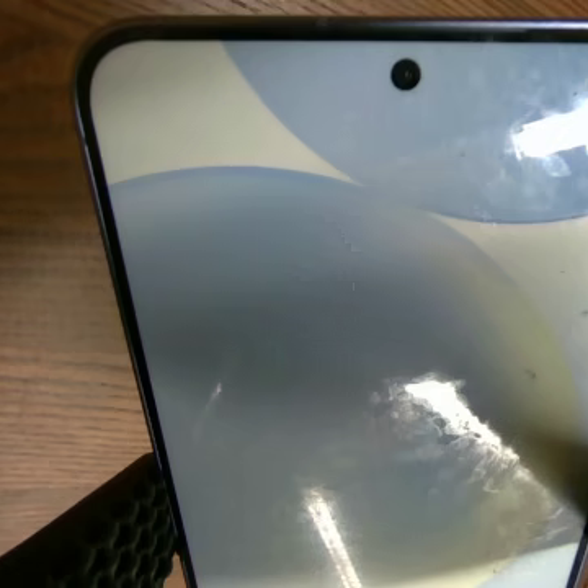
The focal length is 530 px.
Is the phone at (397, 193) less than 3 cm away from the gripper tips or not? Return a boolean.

false

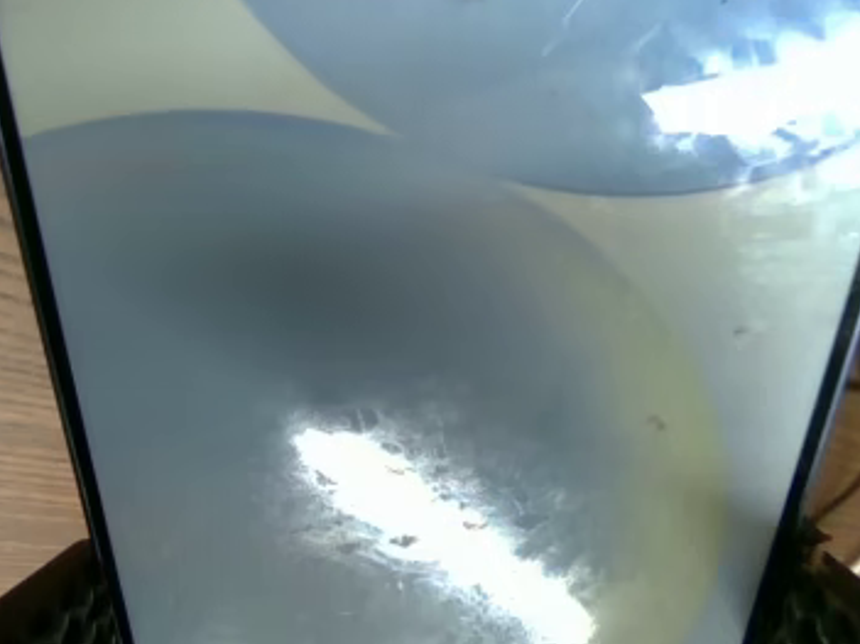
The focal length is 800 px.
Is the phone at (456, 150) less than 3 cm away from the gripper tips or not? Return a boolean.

false

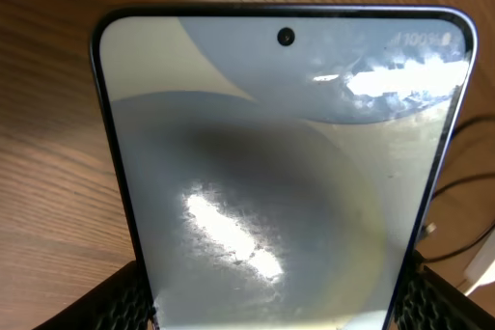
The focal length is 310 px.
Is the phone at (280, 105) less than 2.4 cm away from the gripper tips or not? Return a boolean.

false

